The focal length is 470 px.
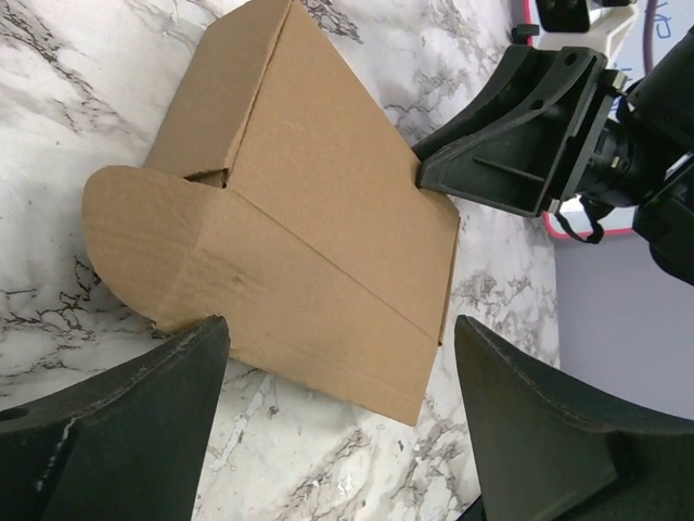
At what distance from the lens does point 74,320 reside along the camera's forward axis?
0.165 metres

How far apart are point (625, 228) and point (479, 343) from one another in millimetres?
606

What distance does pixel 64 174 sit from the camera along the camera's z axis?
0.541ft

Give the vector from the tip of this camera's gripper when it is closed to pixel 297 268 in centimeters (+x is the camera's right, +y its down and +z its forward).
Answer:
(-1.7, -1.7, 3.4)

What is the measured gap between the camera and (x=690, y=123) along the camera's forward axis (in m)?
0.296

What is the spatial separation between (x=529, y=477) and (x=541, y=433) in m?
0.011

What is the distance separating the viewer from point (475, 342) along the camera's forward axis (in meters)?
0.120

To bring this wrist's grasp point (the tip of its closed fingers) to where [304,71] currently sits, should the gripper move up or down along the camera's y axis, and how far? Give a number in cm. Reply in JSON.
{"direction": "up", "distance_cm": 9.7}

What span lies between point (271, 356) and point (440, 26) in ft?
1.249

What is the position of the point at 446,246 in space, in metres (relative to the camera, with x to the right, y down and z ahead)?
(0.063, -0.008, 0.295)

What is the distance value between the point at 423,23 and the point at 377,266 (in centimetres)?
27.3

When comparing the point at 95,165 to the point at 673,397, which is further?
the point at 673,397

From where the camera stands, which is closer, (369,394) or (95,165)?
(95,165)

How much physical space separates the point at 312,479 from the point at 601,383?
2.174 ft

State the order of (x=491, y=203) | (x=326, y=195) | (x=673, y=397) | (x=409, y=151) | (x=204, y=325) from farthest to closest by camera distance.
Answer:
(x=673, y=397) → (x=491, y=203) → (x=409, y=151) → (x=326, y=195) → (x=204, y=325)

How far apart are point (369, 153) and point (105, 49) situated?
0.116 m

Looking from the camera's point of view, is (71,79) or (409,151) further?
(409,151)

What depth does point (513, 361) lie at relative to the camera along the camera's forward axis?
0.101 meters

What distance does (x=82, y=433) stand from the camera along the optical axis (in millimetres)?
71

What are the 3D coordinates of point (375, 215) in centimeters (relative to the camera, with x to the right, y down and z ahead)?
(1.4, -2.2, 23.0)

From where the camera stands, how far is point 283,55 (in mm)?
180

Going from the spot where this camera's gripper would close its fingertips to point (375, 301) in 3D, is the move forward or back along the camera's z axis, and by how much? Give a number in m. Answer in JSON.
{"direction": "forward", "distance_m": 0.078}

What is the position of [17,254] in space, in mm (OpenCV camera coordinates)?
(-105, -2, 152)

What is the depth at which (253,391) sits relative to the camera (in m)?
0.228

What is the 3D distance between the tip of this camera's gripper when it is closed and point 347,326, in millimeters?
62

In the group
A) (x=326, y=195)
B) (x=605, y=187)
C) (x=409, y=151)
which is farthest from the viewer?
(x=605, y=187)

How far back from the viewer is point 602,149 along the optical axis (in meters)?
0.293
